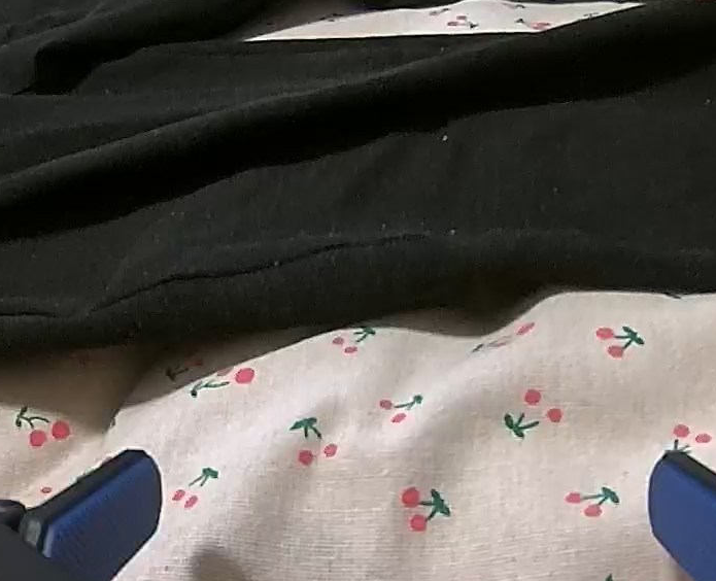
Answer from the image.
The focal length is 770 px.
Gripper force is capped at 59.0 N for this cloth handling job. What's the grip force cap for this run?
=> 59.0 N
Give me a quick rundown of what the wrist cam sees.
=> A dark piece of cloth with folds lies across a light fabric printed with small cherries. Two gripper fingertips poke in at the lower left and lower right. Nothing is held between them.
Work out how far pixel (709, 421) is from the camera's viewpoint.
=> 183mm
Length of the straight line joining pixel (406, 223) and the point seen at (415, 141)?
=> 41mm
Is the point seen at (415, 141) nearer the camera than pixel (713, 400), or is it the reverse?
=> pixel (713, 400)
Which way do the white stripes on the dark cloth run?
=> The dark cloth has no white stripes; it's plain.
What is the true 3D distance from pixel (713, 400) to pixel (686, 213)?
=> 78mm
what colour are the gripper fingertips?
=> They're blue.
